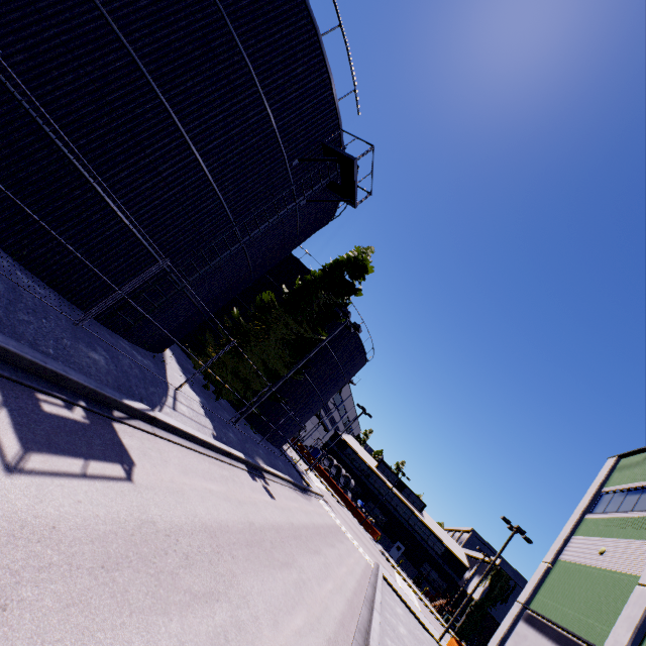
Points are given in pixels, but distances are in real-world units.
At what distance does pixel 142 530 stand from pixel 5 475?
7.16ft

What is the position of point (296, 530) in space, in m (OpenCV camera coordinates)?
(-1.11, 8.62, 13.43)

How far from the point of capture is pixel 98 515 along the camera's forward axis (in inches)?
178

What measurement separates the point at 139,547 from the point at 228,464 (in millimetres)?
7837

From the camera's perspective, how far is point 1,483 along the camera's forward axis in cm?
363

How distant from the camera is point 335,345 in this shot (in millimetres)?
28797

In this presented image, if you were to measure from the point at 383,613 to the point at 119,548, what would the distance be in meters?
18.1

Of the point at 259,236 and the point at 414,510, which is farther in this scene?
the point at 414,510

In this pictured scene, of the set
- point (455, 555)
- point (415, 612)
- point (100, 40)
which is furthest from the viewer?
point (455, 555)

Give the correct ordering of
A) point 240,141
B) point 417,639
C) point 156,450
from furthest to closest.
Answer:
point 417,639
point 240,141
point 156,450

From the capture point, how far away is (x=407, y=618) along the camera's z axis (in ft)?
70.3

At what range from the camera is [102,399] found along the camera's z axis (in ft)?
23.1

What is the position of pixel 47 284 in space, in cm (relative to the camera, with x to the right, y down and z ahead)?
(-827, -117, 971)

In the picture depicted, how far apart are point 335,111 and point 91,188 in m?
9.46

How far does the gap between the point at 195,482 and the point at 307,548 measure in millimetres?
7074

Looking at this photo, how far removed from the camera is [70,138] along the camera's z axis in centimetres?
879

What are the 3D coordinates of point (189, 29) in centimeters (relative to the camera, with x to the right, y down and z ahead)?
(-394, -865, 952)

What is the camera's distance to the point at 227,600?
5.61 meters

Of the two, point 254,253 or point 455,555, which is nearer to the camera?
point 254,253

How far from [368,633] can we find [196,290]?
544 inches

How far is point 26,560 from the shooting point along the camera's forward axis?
3229 millimetres

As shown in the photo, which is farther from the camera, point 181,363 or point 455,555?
point 455,555

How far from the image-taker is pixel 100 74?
28.8ft
